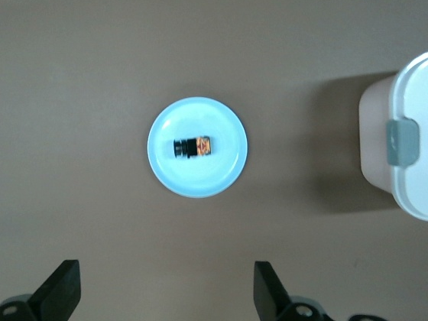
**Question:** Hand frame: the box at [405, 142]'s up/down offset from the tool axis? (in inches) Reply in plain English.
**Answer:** 2.8in up in the tool frame.

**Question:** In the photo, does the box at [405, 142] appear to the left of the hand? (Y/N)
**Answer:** N

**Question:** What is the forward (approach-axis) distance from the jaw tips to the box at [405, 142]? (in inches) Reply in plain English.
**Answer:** About 9.6in along the axis.

